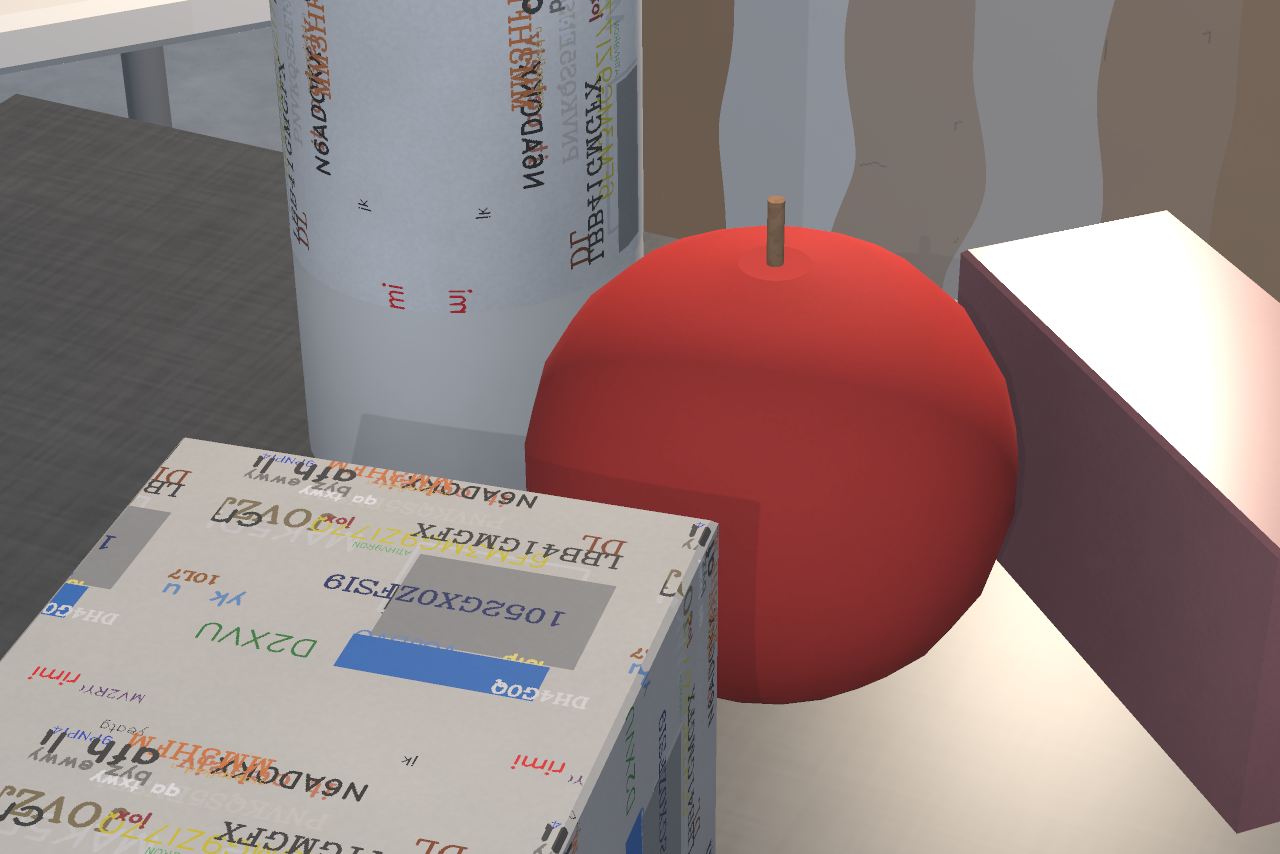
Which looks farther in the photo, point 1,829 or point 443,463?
point 443,463

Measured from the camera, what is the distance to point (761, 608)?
357 mm

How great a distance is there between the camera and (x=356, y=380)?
0.43 m

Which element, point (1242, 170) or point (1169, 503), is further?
point (1242, 170)

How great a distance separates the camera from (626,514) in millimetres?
309

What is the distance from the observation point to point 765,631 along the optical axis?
35.9cm

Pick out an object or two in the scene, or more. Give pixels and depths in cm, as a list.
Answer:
- box [1149, 481]: 36.9 cm

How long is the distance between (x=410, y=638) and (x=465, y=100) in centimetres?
13.0

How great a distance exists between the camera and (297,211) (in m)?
0.42

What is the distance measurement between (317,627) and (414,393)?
0.449ft

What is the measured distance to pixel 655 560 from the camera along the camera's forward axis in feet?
0.99

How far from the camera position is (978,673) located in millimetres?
399

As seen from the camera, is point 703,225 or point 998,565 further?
point 703,225

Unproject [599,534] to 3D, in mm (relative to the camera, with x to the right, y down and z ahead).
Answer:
(-5, 13, 305)

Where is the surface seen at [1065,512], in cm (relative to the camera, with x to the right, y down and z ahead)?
(6.5, 1.3, 39.6)

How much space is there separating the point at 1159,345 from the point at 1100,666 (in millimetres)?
50

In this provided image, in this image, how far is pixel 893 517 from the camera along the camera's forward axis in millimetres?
355

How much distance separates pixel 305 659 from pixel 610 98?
0.492 feet
